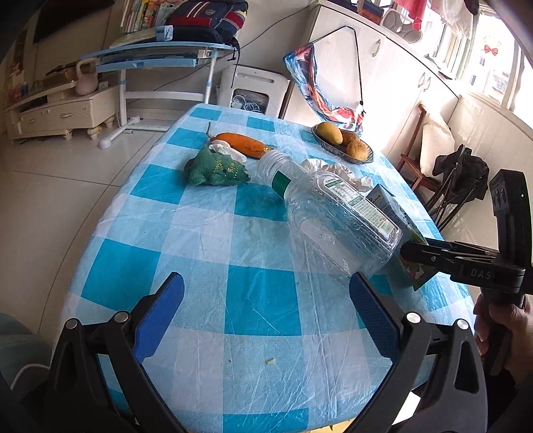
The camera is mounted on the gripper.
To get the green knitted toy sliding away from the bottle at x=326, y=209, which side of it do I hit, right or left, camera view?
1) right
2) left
1)
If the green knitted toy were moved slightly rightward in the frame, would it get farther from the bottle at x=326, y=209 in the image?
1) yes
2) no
2)
